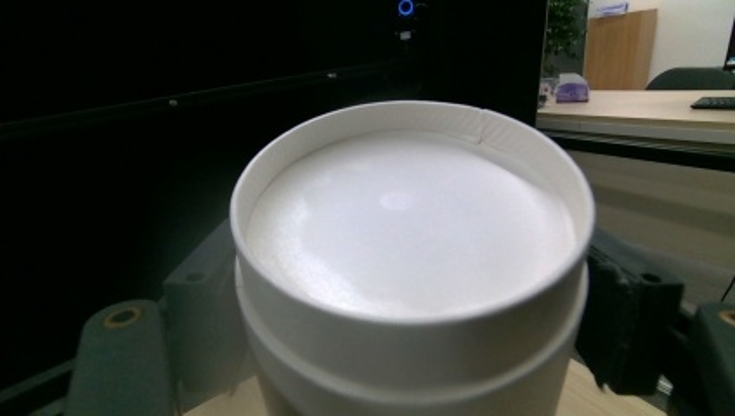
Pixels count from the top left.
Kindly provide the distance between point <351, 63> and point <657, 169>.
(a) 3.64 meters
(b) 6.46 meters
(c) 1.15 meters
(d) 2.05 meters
c
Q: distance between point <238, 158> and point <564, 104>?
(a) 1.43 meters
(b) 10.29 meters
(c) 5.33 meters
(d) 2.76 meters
a
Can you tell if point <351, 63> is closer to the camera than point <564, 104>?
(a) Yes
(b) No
a
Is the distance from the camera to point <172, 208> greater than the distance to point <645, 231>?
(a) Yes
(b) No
b
